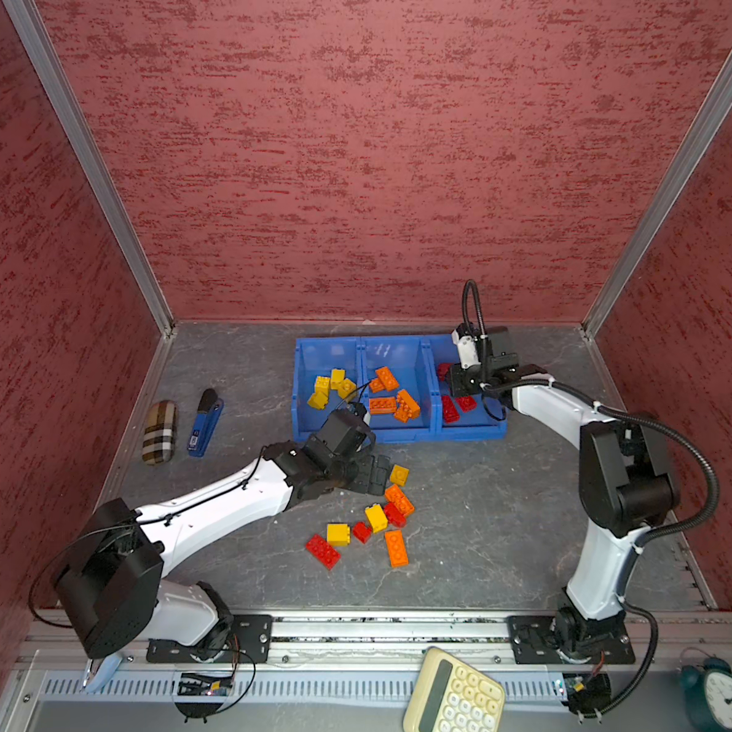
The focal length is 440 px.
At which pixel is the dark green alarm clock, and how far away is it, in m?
(720, 700), 0.675 m
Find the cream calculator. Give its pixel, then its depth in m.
(450, 696), 0.692 m
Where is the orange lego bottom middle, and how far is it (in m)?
(396, 543), 0.857 m
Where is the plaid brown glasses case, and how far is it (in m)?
(161, 420), 1.001 m
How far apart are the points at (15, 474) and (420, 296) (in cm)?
93.7
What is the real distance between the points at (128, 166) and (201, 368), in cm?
48.1
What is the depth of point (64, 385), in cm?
85.1
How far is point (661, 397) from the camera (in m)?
0.992
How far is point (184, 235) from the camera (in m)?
1.064
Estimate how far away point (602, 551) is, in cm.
58.3
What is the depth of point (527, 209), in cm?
99.5
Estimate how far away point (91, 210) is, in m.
0.944
